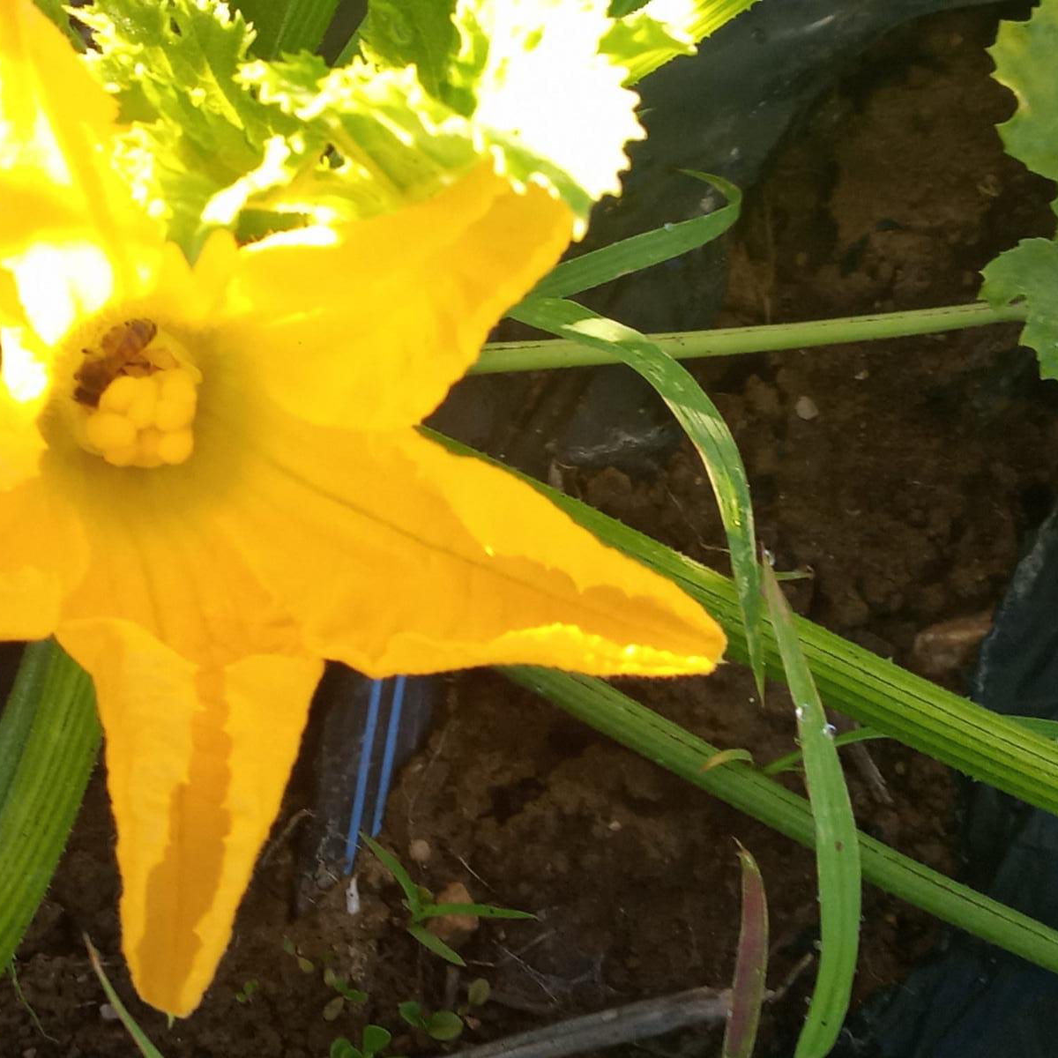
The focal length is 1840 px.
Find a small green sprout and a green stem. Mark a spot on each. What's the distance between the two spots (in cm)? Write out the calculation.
Small green sprout: at (431, 909), depth ≈ 36.7 cm
Green stem: at (747, 336), depth ≈ 37.1 cm
Offset in the image plane ≈ 13.1 cm
Depth offset = 37.1 - 36.7 = 0.4 cm
Total distance = sqrt(offset in the image plane^2 + depth offset^2) = sqrt(13.1^2 + 0.4^2) = 13.1 cm
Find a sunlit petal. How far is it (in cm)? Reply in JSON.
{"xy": [450, 564], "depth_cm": 27.7}
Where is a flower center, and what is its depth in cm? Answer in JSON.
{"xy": [136, 397], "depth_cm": 28.9}
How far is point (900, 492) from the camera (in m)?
0.419
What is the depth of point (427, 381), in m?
0.266
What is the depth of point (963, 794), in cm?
40.0
